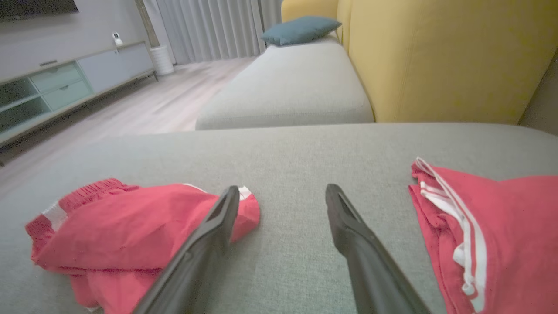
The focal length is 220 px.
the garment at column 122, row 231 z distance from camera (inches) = 7.1
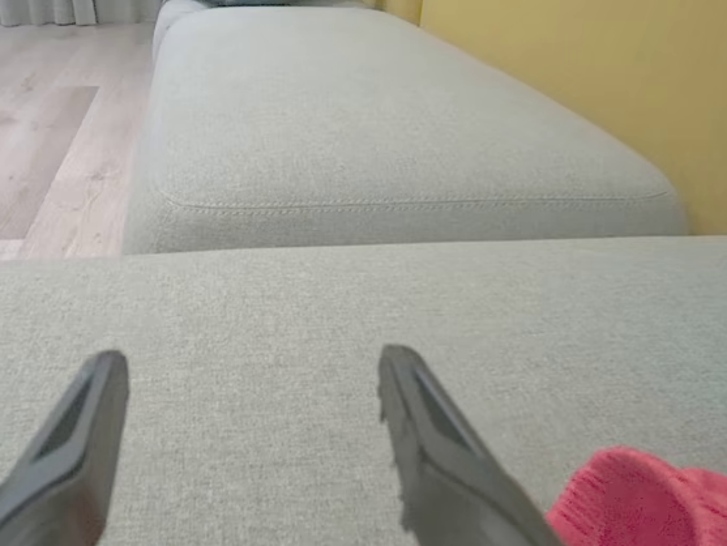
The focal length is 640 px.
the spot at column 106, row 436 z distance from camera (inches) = 3.3
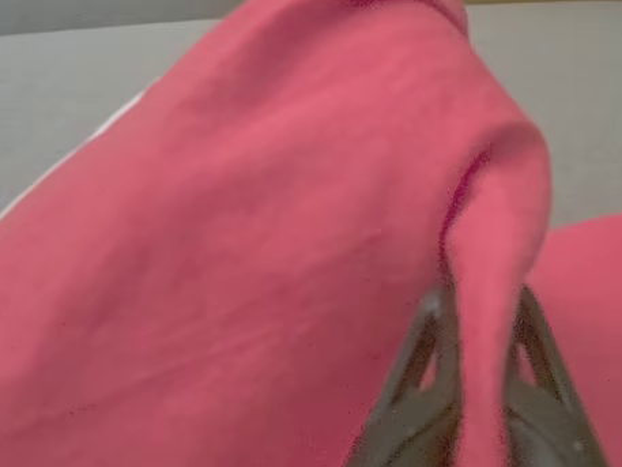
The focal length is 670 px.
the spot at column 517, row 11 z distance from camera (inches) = 15.0
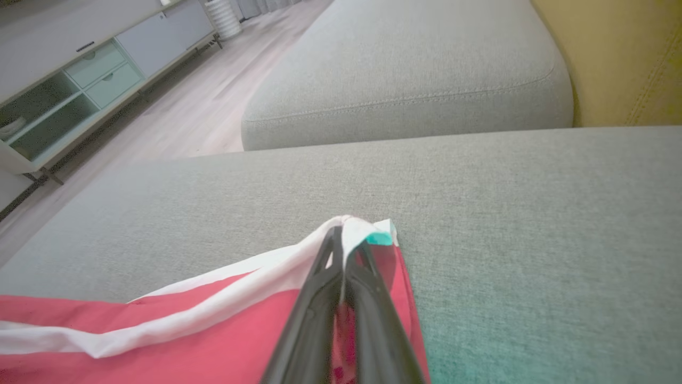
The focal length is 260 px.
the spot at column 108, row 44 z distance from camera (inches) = 67.6
